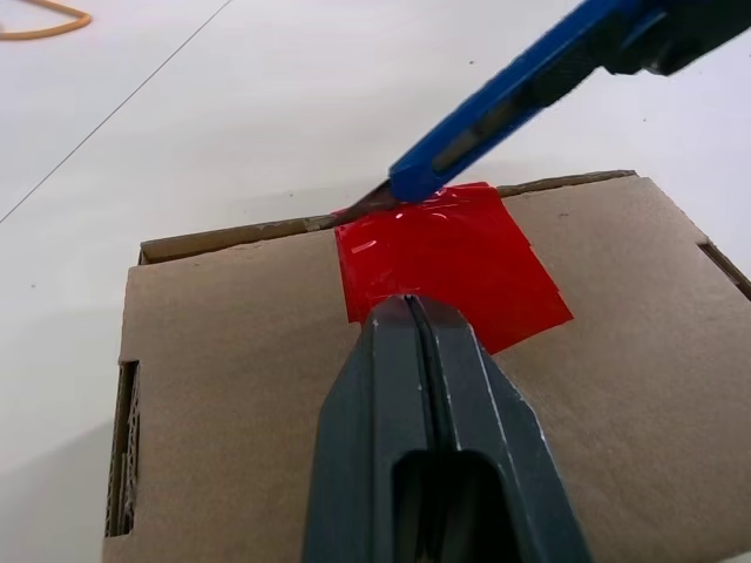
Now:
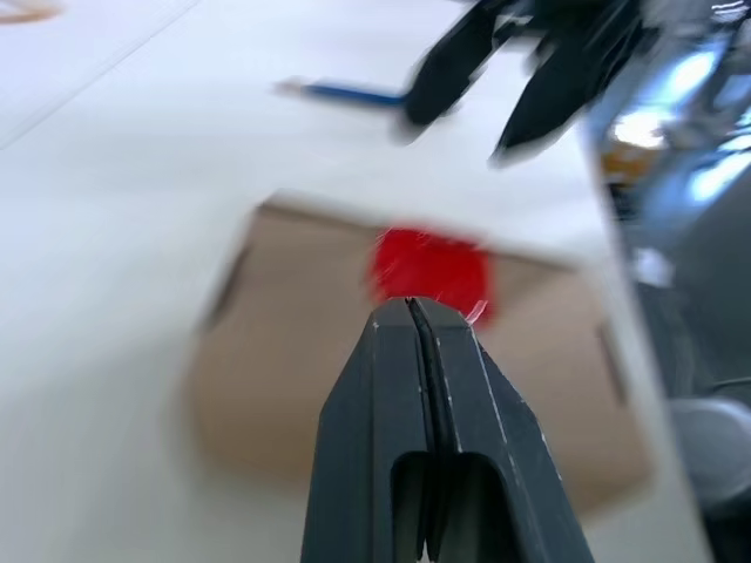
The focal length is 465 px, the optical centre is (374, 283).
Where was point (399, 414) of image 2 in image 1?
on the gripper
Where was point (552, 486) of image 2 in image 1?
on the gripper
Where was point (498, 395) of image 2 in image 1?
on the gripper
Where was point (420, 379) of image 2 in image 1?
on the gripper
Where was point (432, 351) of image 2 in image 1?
on the gripper
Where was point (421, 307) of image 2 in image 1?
on the gripper
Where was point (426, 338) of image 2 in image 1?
on the gripper
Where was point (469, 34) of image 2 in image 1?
out of view
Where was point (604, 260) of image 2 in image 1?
out of view
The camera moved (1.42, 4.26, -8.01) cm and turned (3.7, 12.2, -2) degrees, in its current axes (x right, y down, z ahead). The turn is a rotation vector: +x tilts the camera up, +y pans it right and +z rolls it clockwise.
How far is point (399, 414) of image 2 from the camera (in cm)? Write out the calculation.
Same point in image 1: it moves with the camera, so can't triangulate
Depth by eye ≈ 6.0 cm
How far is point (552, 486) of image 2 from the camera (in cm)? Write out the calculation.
Same point in image 1: it moves with the camera, so can't triangulate
Depth by eye ≈ 5.6 cm
